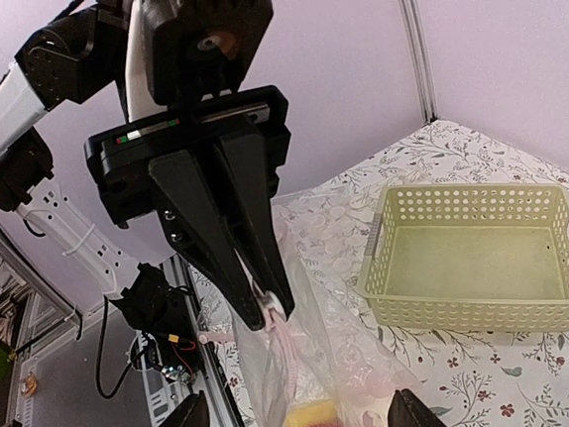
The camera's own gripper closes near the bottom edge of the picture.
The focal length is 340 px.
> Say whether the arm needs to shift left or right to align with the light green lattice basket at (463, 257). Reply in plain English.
With the gripper as reference, the light green lattice basket at (463, 257) sits to the right.
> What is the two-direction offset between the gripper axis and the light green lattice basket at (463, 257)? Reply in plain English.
The sideways and vertical offset from the gripper's axis to the light green lattice basket at (463, 257) is 255 mm to the right and 139 mm down.
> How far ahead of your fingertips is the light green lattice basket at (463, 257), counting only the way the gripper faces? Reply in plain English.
The approach-axis offset between the TCP and the light green lattice basket at (463, 257) is 343 mm.
